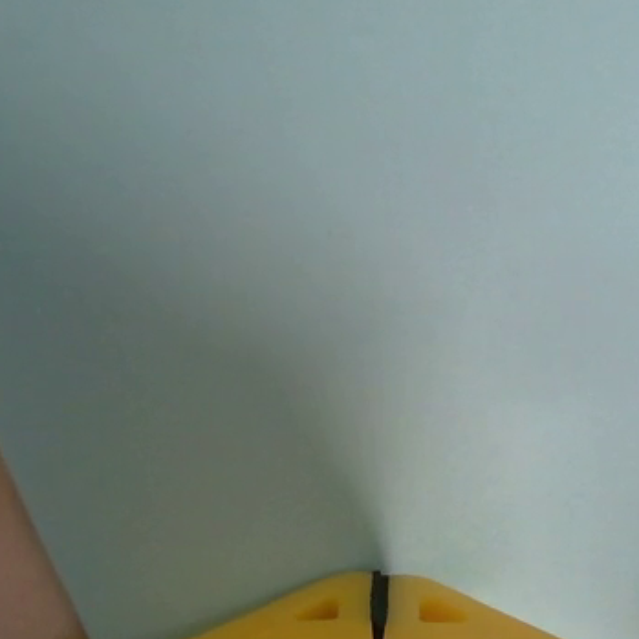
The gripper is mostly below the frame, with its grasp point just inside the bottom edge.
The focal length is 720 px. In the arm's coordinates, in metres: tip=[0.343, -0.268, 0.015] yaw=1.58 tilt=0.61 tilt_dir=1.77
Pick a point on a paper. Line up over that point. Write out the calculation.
Paper: at (321, 224)
Where the gripper would land: (372, 607)
Error right in the image: about -0.007 m
Error up in the image: about 0.052 m
Image right, in the arm's axes = (cos(yaw), sin(yaw)) = (cos(1.58), sin(1.58)) = (-0.009, 1.000)
Image up, in the arm's axes = (-sin(yaw), cos(yaw)) = (-1.000, -0.009)
Move = error right * image right + error up * image up = -0.007 * (-0.009, 1.000) + 0.052 * (-1.000, -0.009) = (-0.052, -0.007) m
New position = tip + move = (0.343, -0.268) + (-0.052, -0.007) = (0.291, -0.275) m
Distance to move = sqrt((-0.052)^2 + (-0.007)^2) = 0.052 m
Already lined up (within 0.02 m)? 0.052 >= 0.02, so no
